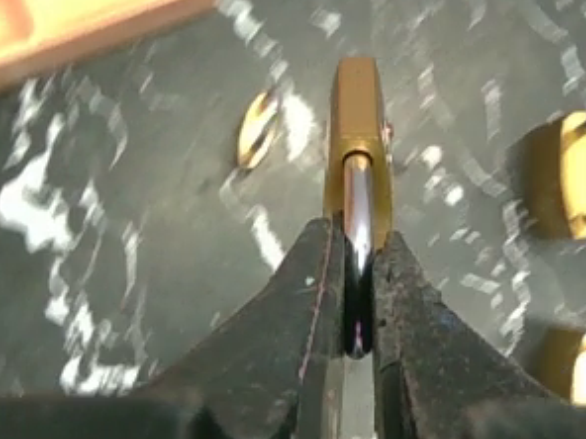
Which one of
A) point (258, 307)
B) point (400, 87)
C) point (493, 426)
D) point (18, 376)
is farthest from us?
point (400, 87)

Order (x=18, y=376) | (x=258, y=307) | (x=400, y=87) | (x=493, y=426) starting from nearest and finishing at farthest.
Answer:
(x=493, y=426) < (x=258, y=307) < (x=18, y=376) < (x=400, y=87)

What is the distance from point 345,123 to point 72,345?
0.891 ft

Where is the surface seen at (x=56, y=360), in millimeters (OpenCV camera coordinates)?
(-101, 60, 390)

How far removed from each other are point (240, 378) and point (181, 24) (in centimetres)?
34.5

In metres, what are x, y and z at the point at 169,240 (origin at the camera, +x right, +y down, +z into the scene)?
(-0.055, 0.009, 0.399)

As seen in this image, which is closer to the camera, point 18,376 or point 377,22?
point 18,376

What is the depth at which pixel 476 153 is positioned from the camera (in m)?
0.42

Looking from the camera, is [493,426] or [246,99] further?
[246,99]

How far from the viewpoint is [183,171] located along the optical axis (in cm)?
40.2

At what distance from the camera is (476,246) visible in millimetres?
419

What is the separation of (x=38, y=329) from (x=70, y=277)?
2.5cm

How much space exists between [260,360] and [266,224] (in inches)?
12.63

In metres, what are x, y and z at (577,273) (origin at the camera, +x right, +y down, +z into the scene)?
(0.144, 0.027, 0.426)

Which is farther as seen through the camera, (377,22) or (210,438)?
(377,22)

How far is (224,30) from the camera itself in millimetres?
408

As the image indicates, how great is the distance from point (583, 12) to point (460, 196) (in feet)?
0.40

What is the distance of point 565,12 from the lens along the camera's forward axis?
17.08 inches

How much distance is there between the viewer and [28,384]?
1.271 feet

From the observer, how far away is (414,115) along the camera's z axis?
0.42 metres

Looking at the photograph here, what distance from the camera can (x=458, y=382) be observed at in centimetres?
7.9

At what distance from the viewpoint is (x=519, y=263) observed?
1.384ft
